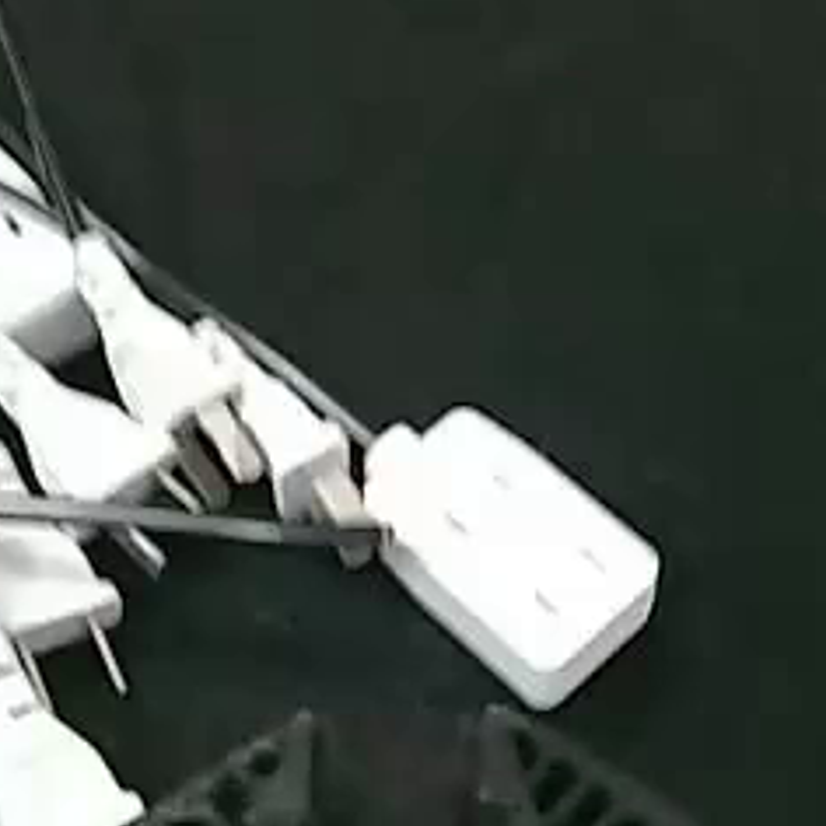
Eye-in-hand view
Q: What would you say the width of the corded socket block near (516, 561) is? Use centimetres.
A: 2.9 cm
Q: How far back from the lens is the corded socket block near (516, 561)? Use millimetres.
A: 236 mm
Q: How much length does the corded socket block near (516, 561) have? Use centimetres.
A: 4.9 cm
